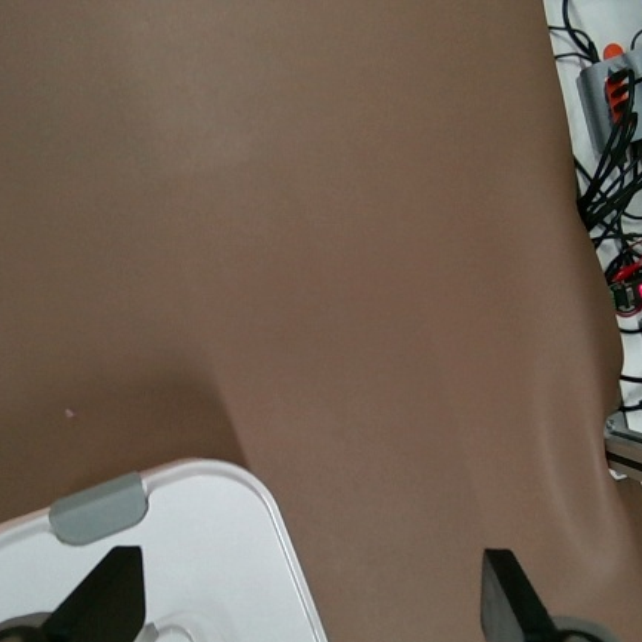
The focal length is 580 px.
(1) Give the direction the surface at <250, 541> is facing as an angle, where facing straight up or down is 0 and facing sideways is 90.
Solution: 3°
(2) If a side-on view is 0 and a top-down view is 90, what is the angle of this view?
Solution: 79°
